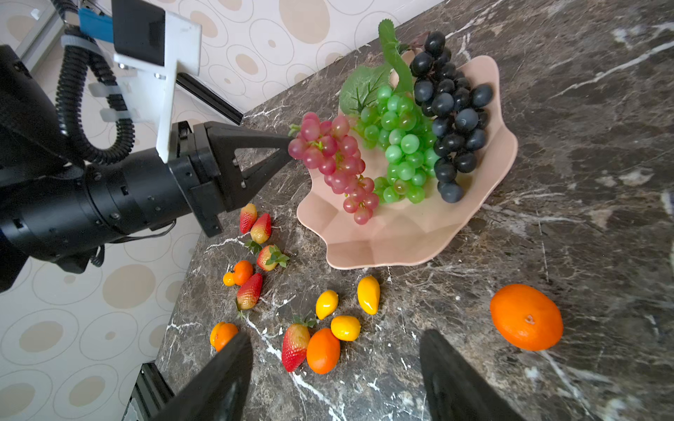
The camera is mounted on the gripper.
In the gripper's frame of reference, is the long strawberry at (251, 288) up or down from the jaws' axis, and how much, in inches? down by 8
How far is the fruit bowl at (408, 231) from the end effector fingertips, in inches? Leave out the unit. 7
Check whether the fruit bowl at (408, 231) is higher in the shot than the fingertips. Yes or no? Yes.
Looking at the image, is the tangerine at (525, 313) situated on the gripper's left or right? right
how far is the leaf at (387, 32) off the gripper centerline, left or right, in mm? right by 52
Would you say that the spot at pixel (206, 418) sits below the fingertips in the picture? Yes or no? Yes.
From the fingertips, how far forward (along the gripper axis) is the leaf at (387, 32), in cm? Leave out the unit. 21
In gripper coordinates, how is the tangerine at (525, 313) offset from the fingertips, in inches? right by 5, then down by 2, then forward by 2
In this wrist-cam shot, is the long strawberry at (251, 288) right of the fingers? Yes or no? No.
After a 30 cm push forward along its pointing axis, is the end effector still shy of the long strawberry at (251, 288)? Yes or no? No.
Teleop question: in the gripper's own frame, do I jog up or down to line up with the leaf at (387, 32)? up
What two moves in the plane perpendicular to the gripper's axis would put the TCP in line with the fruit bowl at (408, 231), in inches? right by 3, then down by 2
